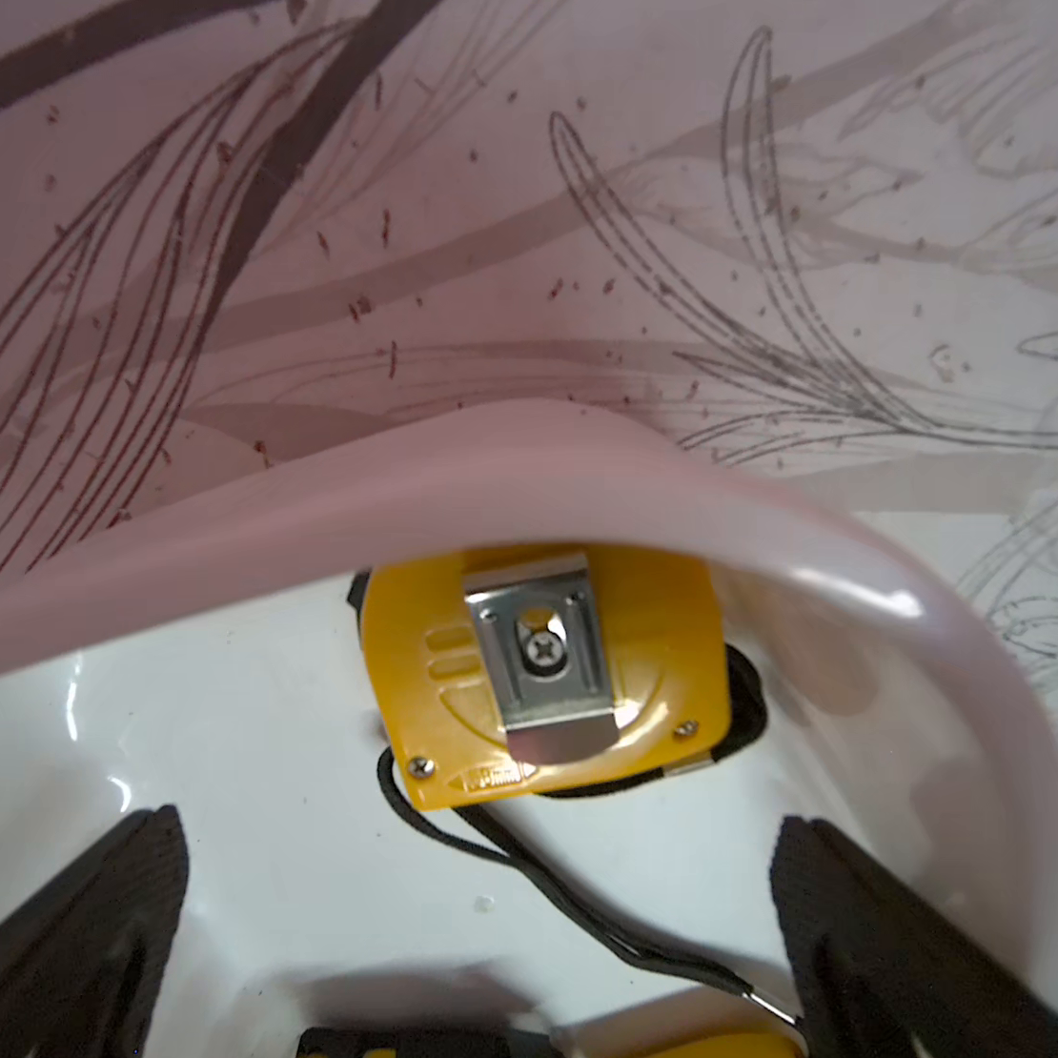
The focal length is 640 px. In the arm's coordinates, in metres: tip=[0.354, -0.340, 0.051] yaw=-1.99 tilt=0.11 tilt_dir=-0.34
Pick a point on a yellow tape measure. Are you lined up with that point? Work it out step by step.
Yellow tape measure: pixel (549, 672)
Going straight down, the gripper lands at: (487, 783)
Offset right in the picture ≈ 0.009 m
Offset up in the picture ≈ 0.022 m
Picture right, in the arm's axes = (cos(yaw), sin(yaw)) = (cos(-1.99), sin(-1.99)) = (-0.407, -0.913)
Picture up, in the arm's axes = (-sin(yaw), cos(yaw)) = (0.913, -0.407)
Move = offset right × picture right + offset up × picture up = 0.009 × (-0.407, -0.913) + 0.022 × (0.913, -0.407) = (0.016, -0.017) m
Goal = tip + move = (0.354, -0.340) + (0.016, -0.017) = (0.370, -0.357) m
Length of the move = √(0.016² + (-0.017)²) = 0.023 m
Lined up (within 0.02 m)? 0.023 ≥ 0.02, so no
